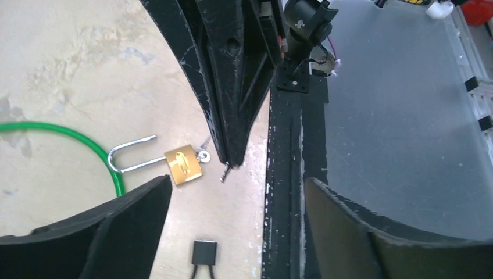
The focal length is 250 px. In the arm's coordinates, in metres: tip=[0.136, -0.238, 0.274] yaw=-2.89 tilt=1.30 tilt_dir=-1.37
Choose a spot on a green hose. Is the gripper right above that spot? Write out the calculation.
Green hose: pixel (13, 126)
Going straight down, the gripper lands at: (215, 231)
Gap right in the picture ≈ -0.315 m
Gap up in the picture ≈ 0.142 m
Picture right, in the arm's axes = (cos(yaw), sin(yaw)) = (cos(-2.89), sin(-2.89)) = (-0.969, -0.249)
Picture up, in the arm's axes = (-sin(yaw), cos(yaw)) = (0.249, -0.969)
Move = gap right × picture right + gap up × picture up = -0.315 × (-0.969, -0.249) + 0.142 × (0.249, -0.969) = (0.341, -0.059) m
Target = tip + move = (0.136, -0.238) + (0.341, -0.059) = (0.477, -0.297) m
Length of the move = √(0.341² + (-0.059)²) = 0.346 m
Lined up (within 0.02 m)? 0.346 ≥ 0.02, so no
